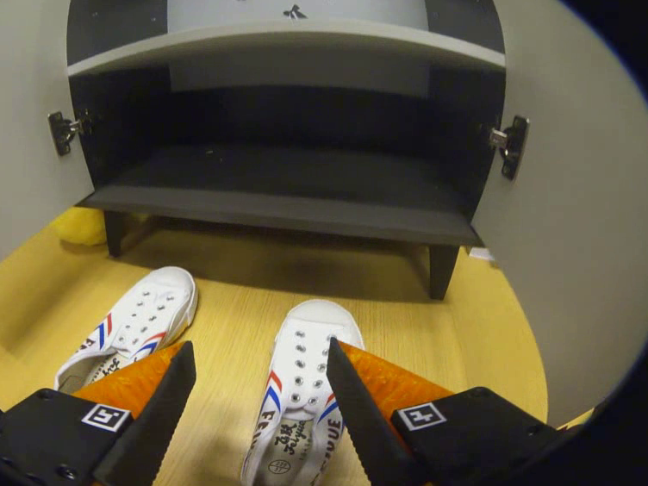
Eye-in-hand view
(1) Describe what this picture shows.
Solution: A gripper with orange-lined fingers is held over a pair of white sneakers with red and blue stripes, in front of an open, dark-lined cabinet on a light wood-look surface.
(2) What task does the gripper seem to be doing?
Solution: Putting shoes into a cabinet
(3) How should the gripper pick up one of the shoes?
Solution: Grip it gently by its sides
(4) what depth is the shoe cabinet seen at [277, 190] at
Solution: 28.9 centimetres.
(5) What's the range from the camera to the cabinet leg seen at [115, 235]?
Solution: 30.7 centimetres.
